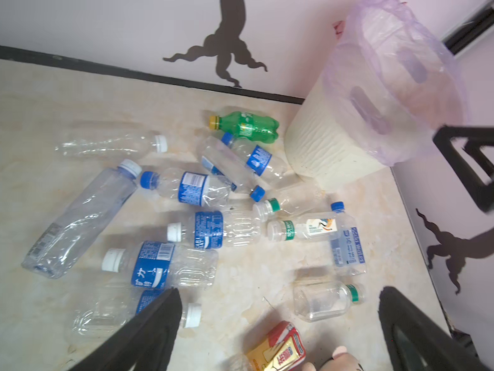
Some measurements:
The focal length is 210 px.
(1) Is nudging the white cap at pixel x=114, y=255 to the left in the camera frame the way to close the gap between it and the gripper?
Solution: no
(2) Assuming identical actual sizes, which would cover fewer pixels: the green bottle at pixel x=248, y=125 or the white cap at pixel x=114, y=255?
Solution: the green bottle
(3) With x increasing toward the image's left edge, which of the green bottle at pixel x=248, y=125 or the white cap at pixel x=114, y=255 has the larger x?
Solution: the white cap
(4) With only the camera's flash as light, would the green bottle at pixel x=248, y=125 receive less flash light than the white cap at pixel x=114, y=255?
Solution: yes
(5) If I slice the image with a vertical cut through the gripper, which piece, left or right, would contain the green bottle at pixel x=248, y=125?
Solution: left
